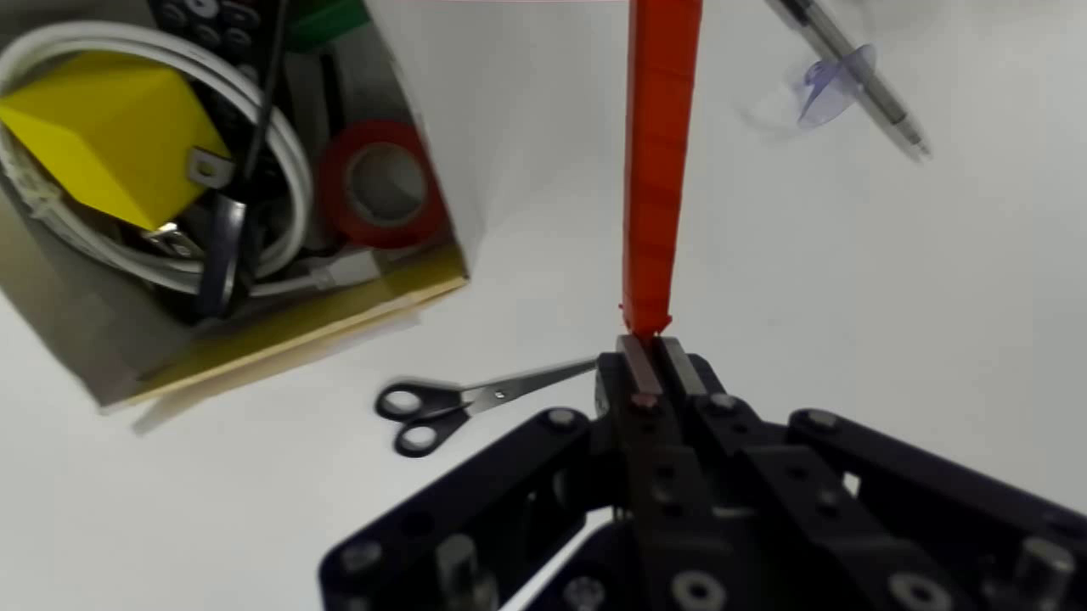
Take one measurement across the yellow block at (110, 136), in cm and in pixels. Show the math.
Real size ≈ 6.8 cm
Edges: (61, 183), (177, 73)
Size in pixels = sqrt((177 - 61)^2 + (183 - 73)^2) = 160 px
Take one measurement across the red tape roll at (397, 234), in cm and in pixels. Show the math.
Real size ≈ 6.4 cm
Edges: (353, 124), (397, 247)
Size in pixels = sqrt((397 - 353)^2 + (247 - 124)^2) = 131 px
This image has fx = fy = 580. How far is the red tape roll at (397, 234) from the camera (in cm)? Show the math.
Distance = focal length * real size / size in pixels = 580 * 6.4 / 131 = 28.3 cm
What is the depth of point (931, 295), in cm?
34.9
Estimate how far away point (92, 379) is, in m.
0.256
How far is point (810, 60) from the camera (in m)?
0.305
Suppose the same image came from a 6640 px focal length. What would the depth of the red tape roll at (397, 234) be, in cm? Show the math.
Distance = focal length * real size / size in pixels = 6640 * 6.4 / 131 = 324.4 cm
